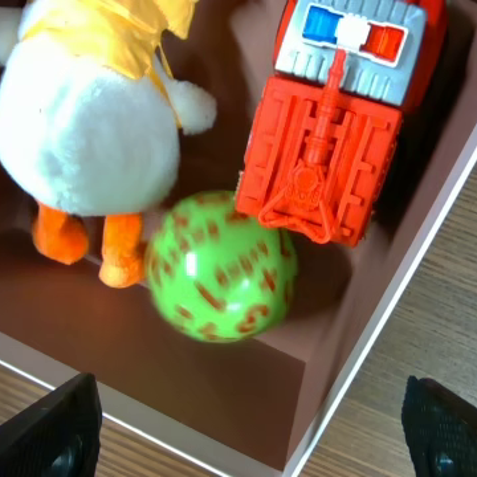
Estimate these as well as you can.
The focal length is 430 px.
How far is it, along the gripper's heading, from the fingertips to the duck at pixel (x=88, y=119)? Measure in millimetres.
That'd be 77 millimetres.
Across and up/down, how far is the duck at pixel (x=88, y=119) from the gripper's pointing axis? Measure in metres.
The alignment correction needed for the duck at pixel (x=88, y=119) in the tool frame is 0.060 metres to the left and 0.047 metres up.
